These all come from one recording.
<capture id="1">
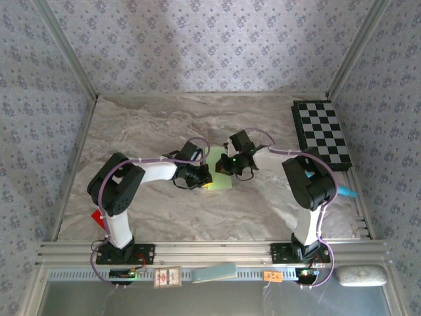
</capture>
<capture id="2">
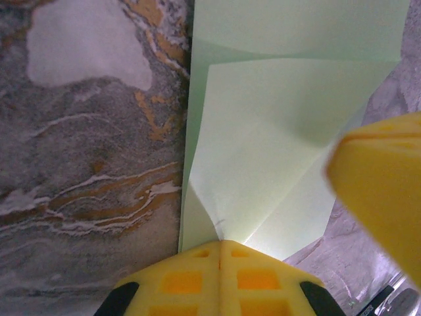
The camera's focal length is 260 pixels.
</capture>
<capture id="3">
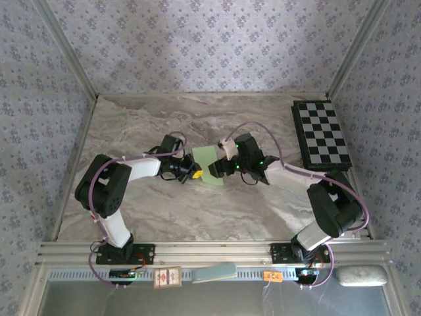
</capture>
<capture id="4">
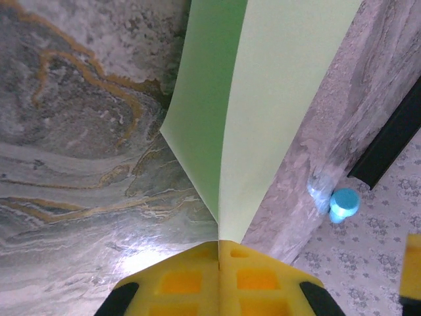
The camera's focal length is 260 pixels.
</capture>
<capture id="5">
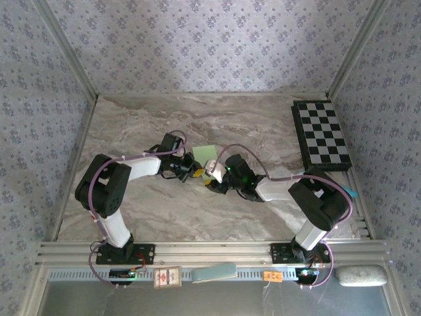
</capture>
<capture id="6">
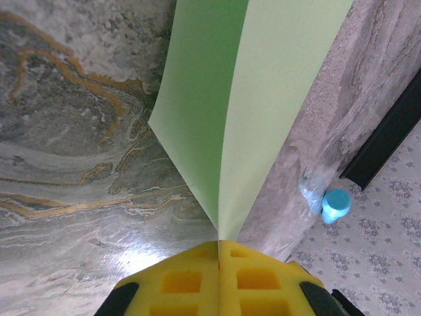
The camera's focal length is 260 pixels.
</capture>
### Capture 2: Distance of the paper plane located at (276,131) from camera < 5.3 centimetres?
no

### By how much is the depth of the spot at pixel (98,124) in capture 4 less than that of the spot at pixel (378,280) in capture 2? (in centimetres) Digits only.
28.2

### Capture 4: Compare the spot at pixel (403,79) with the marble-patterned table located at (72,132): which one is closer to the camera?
marble-patterned table located at (72,132)

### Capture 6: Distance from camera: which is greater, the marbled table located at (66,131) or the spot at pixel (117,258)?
spot at pixel (117,258)

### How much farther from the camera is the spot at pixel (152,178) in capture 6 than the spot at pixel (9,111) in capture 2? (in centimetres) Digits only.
5.8

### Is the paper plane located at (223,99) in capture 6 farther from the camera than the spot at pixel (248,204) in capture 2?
no

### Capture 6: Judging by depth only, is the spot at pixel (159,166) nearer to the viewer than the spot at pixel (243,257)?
no

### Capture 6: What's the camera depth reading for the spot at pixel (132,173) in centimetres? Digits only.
9.0

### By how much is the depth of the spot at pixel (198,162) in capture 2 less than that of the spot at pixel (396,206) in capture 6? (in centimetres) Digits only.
51.0

